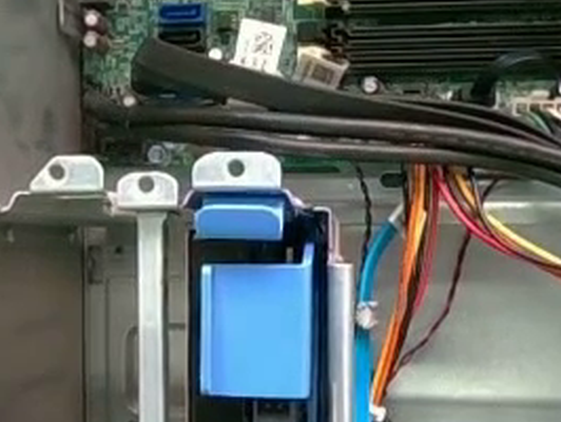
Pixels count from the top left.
- Which would the camera see as farther away: the surface at (321,247) or the surface at (553,32)? Answer in JSON.
- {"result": "surface at (553,32)"}
- What's the depth to the surface at (340,290), in cm? Answer in JSON.
- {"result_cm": 17.3}
- Of the surface at (199,133) and the surface at (66,328), which one is farther from the camera? Answer in JSON.
- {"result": "surface at (66,328)"}
